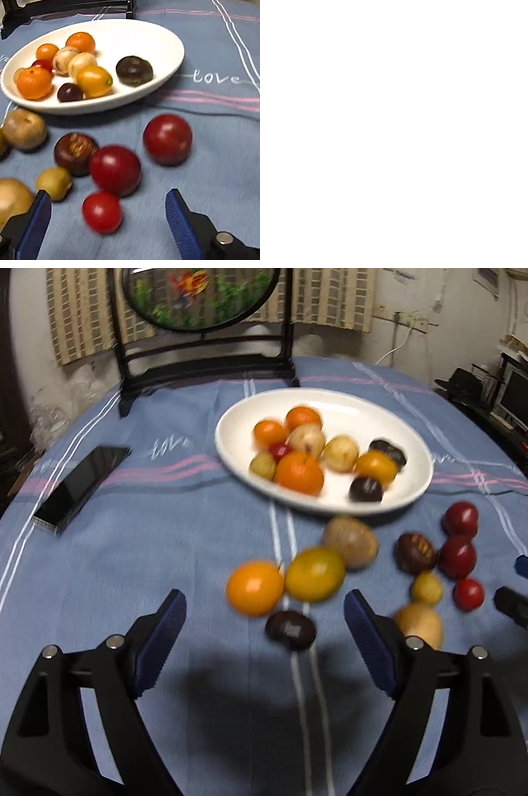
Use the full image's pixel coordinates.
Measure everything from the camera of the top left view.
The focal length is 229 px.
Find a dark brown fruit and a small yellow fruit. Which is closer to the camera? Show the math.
Dark brown fruit: at (75, 154), depth ≈ 18.8 cm
Small yellow fruit: at (54, 183), depth ≈ 16.7 cm
Comparison: 16.7 < 18.8
Answer: small yellow fruit
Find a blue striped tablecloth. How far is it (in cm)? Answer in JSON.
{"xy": [243, 154], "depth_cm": 18.1}
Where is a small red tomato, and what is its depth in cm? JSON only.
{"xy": [102, 212], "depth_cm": 14.3}
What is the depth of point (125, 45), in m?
0.346
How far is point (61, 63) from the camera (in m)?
0.284
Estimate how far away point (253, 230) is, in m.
0.134
